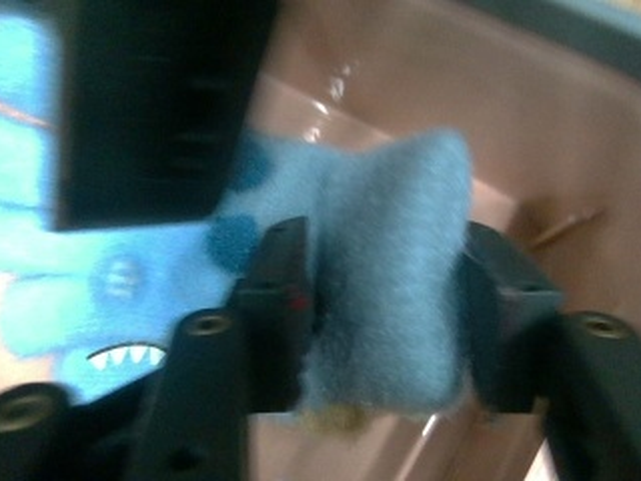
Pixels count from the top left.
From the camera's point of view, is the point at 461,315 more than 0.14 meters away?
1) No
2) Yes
1)
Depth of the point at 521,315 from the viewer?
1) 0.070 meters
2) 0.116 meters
1)
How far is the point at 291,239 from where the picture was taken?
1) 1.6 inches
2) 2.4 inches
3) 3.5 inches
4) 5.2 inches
3)
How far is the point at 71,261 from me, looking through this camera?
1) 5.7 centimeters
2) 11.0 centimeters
2)
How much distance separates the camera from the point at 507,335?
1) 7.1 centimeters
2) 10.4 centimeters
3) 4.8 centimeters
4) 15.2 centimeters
1)
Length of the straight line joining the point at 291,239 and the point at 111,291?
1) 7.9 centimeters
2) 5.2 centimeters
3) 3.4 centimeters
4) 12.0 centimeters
2)
